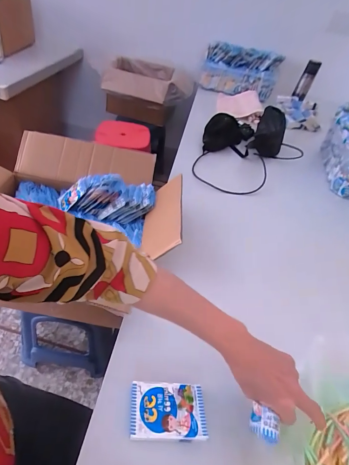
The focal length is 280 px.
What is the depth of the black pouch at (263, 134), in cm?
108.4
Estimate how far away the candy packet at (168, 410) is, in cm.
40.3
